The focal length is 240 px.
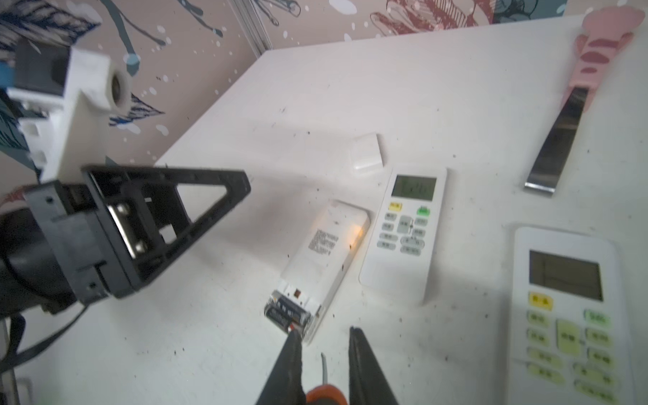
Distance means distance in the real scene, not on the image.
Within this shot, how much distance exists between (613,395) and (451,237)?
0.117m

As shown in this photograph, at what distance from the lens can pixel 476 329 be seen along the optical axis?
172 mm

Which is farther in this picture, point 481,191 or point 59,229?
point 481,191

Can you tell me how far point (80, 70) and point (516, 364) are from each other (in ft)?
1.020

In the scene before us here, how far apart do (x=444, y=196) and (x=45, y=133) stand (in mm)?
308

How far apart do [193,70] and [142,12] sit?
123 millimetres

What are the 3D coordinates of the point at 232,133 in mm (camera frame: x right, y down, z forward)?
(-173, -123, 459)

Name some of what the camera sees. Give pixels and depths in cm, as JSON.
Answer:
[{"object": "screwdriver", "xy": [324, 398], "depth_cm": 7.3}, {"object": "face-down remote", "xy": [327, 247], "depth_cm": 23.0}, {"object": "batteries", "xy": [285, 313], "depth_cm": 21.3}]

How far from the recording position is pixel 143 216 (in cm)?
13.5

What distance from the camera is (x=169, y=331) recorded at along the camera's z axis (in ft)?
0.858

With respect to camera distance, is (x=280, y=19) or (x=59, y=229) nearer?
(x=59, y=229)

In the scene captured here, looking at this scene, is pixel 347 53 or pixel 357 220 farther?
pixel 347 53

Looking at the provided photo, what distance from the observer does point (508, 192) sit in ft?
0.715

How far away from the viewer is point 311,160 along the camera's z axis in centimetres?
33.7

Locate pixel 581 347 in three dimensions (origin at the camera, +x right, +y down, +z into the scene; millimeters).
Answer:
(149, 78, 138)

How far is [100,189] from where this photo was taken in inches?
4.81

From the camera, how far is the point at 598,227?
0.591ft

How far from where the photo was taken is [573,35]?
0.296m
